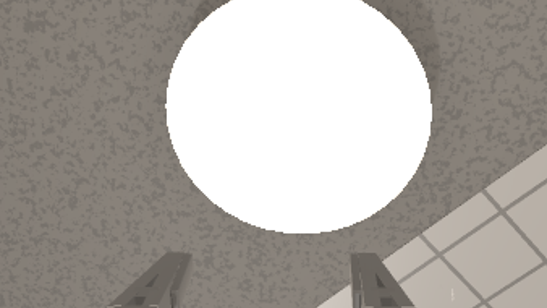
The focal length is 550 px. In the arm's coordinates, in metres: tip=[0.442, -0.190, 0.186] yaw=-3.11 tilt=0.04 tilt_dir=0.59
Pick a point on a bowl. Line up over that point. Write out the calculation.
Bowl: pixel (298, 109)
Spot straight below the gripper: (303, 90)
Offset right in the picture ≈ -0.003 m
Offset up in the picture ≈ -0.010 m
Picture right, in the arm's axes = (cos(yaw), sin(yaw)) = (cos(-3.11), sin(-3.11)) = (-1.000, -0.032)
Picture up, in the arm's axes = (-sin(yaw), cos(yaw)) = (0.032, -1.000)
Move = offset right · picture right + offset up · picture up = -0.003 · (-1.000, -0.032) + (-0.010) · (0.032, -1.000) = (0.003, 0.010) m
Goal = tip + move = (0.442, -0.190) + (0.003, 0.010) = (0.445, -0.180) m
Distance to move = √(0.003² + 0.010²) = 0.010 m
Lined up before the move (within 0.02 m)? 0.010 < 0.02, so yes
